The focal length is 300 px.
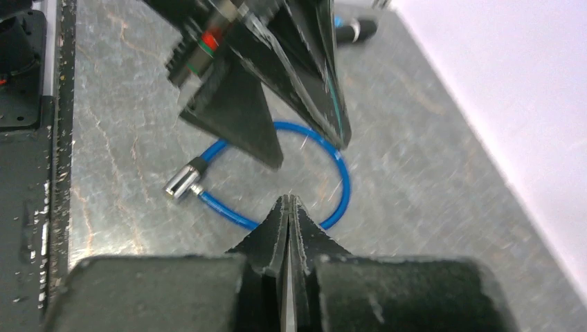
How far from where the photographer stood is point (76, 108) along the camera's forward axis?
1.211 feet

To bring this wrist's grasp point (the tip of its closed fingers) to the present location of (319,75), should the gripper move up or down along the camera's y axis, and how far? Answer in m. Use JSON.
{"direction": "up", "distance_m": 0.065}

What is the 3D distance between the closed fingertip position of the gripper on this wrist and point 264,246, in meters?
0.066

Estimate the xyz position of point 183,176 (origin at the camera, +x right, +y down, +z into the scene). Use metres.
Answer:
(-0.126, 0.010, 0.346)

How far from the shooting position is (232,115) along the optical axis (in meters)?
0.208

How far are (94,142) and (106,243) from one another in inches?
4.97

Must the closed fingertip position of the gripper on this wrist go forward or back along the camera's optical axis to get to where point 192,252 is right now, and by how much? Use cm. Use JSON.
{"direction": "forward", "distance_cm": 18.1}

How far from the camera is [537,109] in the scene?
0.532 meters

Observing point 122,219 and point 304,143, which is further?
point 304,143

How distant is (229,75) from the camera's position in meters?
0.210

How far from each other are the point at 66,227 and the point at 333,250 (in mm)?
332

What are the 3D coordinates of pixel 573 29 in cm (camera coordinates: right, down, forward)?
(45.1, -22.1, 47.8)

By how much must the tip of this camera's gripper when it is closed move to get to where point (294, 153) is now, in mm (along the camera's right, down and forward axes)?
(5, -38, 294)

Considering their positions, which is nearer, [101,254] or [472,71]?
[101,254]

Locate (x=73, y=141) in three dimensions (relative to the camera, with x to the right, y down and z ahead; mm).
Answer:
(-257, -30, 348)

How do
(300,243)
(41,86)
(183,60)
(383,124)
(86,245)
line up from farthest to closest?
(383,124) > (41,86) > (86,245) > (183,60) > (300,243)

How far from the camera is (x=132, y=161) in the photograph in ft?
1.177

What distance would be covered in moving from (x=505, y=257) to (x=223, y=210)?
1.480ft

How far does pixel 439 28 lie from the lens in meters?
0.687

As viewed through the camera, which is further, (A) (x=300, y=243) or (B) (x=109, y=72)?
(B) (x=109, y=72)

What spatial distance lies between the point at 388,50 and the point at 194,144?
500 mm

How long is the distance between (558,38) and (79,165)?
0.735 meters

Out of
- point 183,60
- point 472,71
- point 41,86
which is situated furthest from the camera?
point 472,71

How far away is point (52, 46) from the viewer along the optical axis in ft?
1.321

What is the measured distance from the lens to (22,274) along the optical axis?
0.273 m

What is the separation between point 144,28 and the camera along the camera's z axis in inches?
18.49

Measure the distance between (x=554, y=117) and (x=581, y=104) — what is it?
0.039 meters
